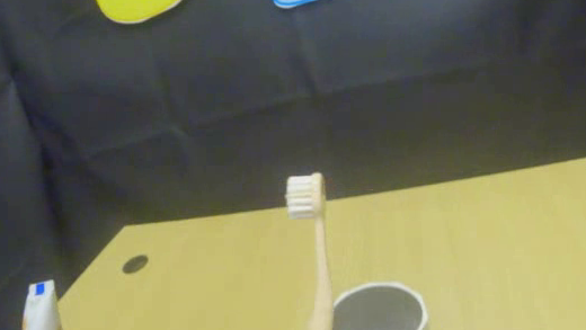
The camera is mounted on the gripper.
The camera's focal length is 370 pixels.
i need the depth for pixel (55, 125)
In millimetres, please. 791 mm.
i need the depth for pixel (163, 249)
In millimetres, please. 584 mm.
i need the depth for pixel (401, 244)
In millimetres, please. 441 mm.
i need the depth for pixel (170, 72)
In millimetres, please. 650 mm.
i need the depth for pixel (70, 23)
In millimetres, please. 648 mm.
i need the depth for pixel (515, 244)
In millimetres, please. 364 mm.
